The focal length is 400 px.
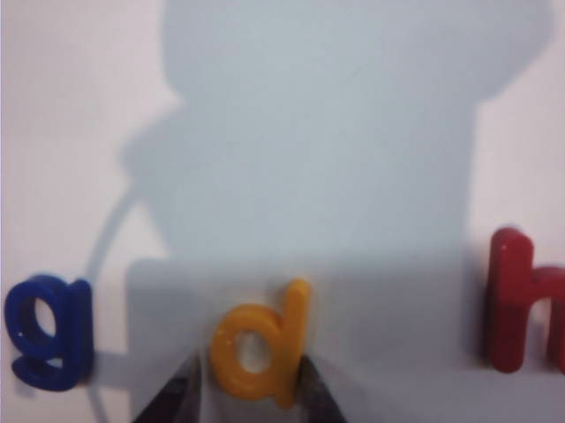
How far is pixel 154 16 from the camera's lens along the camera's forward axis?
90 millimetres

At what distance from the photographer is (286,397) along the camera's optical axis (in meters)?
0.097

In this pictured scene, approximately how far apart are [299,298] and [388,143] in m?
0.041

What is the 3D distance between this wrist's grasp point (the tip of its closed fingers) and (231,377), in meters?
0.006

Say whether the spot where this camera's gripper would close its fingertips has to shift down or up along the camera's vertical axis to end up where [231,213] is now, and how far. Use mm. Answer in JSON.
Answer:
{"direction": "up", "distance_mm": 36}

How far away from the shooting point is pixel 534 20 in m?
0.079

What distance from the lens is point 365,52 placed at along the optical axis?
0.085m

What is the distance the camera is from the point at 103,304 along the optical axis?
0.107 metres

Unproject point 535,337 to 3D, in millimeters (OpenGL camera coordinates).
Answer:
(55, -29, -90)

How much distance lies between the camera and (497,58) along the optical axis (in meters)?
0.081

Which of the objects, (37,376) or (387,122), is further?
(37,376)

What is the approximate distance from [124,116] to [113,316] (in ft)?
0.172

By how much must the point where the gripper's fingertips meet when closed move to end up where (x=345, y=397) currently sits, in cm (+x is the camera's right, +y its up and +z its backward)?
(2.3, -1.0, -0.5)

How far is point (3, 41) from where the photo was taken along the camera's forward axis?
0.318 ft

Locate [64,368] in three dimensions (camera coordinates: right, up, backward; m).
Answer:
(-0.059, -0.042, -0.107)

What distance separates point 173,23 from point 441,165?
67 millimetres

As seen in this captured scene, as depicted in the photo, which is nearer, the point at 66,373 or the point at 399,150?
the point at 399,150

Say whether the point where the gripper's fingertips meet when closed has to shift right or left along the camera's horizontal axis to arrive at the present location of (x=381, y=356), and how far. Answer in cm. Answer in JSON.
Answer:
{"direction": "right", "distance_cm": 3.2}

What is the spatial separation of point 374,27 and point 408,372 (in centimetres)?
7.9

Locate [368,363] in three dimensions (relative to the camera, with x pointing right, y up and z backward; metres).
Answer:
(0.020, -0.037, -0.098)

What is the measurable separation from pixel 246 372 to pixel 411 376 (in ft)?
0.131

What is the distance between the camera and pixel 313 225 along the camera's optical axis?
3.68 inches

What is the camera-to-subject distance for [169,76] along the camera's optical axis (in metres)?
0.092

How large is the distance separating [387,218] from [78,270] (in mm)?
80
